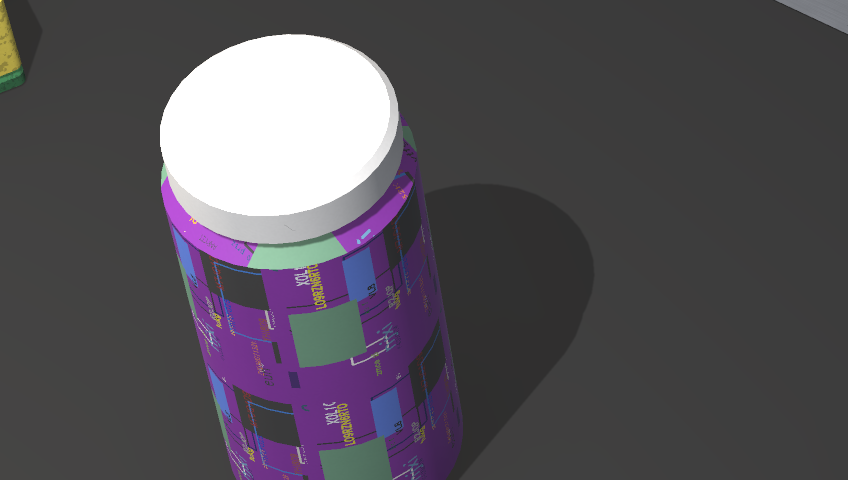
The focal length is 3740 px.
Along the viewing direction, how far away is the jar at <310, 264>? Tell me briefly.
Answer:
The jar at <310, 264> appears at a camera distance of 94.7 centimetres.
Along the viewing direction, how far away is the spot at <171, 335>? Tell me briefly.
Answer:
The spot at <171, 335> appears at a camera distance of 109.6 centimetres.
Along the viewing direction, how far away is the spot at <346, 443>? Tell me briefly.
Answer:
The spot at <346, 443> appears at a camera distance of 100.5 centimetres.
